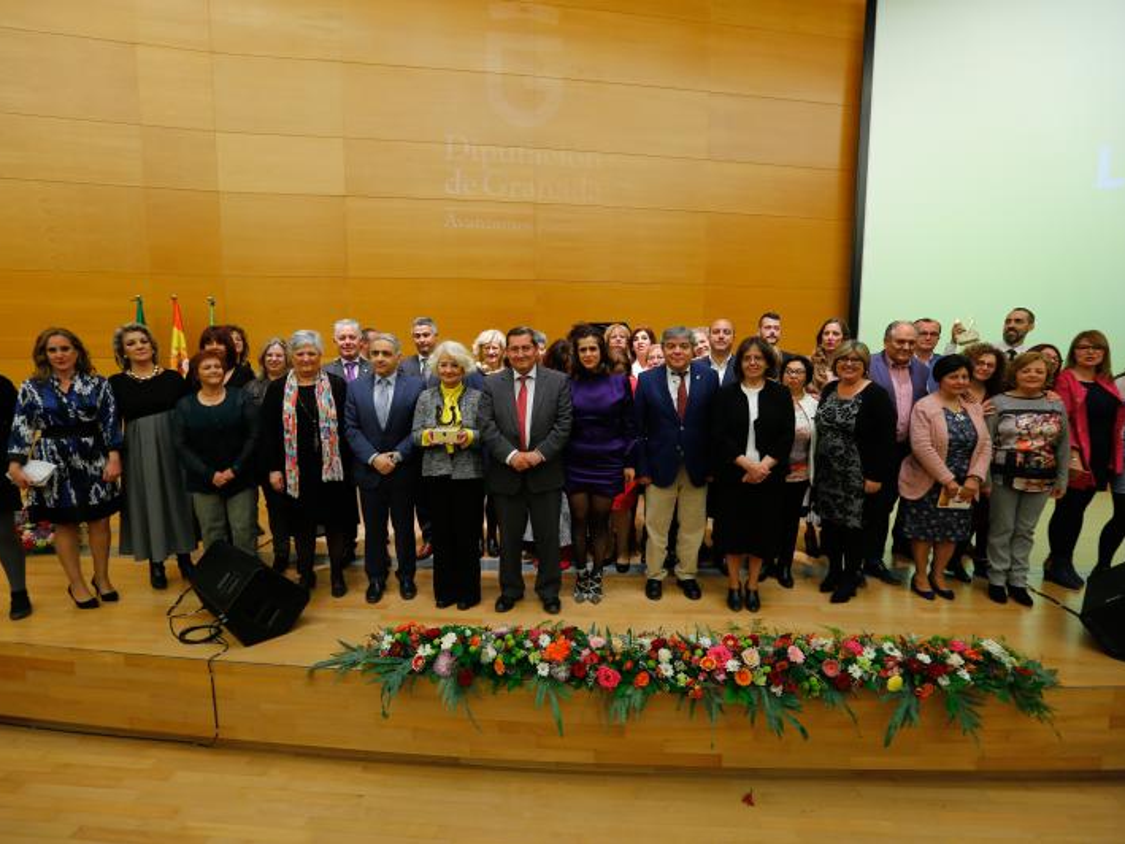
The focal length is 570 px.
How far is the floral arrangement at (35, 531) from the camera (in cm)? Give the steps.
Opposite edges: (26, 509), (26, 553)
Actual size: about 27.6 cm
Apparent size = 553 - 509 = 44 px
Depth = focal length * actual size / apparent size = 570 * 27.6 / 44 = 357.5 cm
